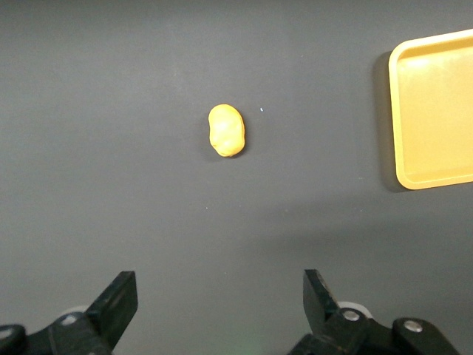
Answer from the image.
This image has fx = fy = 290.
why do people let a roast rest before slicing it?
resting helps the meat hold on to its juices when it's cut.
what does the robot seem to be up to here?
probably picking up the lumpy yellow object
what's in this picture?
a small lumpy yellow object sits on a plain grey surface, with part of a yellow tray at the right and two black gripper fingers at the bottom.
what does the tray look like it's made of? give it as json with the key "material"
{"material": "plastic"}
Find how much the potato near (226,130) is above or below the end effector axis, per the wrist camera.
Up by 12.1 cm
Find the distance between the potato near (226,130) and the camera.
51.2 cm
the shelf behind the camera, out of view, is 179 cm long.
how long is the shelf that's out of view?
the shelf is 179 cm long.
